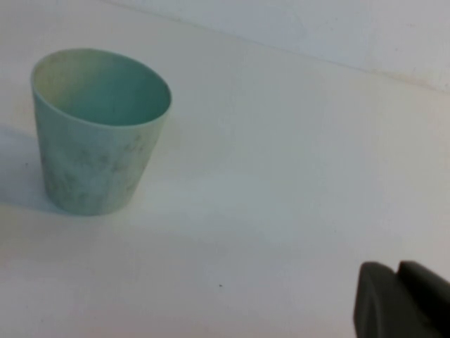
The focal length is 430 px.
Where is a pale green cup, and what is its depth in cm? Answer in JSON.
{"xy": [95, 129], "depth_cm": 22.3}
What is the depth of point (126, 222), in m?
0.30
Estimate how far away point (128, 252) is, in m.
0.28
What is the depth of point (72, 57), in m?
0.26
